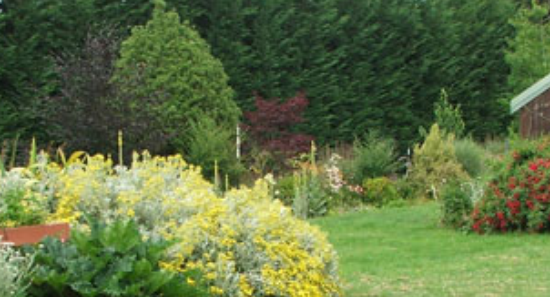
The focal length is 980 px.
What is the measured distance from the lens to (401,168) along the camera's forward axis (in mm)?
23398

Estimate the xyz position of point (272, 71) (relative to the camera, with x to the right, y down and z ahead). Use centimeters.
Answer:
(-7, -194, 2495)

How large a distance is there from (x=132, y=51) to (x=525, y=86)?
1509 cm

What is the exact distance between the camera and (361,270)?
10.9 m

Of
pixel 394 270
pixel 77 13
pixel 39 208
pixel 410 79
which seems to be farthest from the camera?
pixel 410 79

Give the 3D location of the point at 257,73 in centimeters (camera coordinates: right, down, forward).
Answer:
(-44, -187, 2470)

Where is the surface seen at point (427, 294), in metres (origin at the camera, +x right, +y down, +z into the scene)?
(1.37, 1.31, 8.81)

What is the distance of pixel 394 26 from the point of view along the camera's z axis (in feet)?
93.4

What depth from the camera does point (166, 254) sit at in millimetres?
7623

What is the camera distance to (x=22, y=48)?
67.0ft

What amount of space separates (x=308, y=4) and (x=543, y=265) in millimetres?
16582

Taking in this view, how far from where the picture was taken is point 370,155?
69.1 ft

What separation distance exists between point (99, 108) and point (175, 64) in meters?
3.35

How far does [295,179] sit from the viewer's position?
1814cm

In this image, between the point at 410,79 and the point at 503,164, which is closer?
the point at 503,164

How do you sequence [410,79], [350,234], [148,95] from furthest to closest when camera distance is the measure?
1. [410,79]
2. [148,95]
3. [350,234]

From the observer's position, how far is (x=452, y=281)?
9.70m

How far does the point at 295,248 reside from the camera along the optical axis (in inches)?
329

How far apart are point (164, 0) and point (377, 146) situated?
6.00 meters

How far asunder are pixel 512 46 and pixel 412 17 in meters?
4.97

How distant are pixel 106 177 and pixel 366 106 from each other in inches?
731

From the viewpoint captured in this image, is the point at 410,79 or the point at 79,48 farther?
the point at 410,79

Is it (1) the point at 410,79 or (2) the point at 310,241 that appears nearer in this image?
(2) the point at 310,241
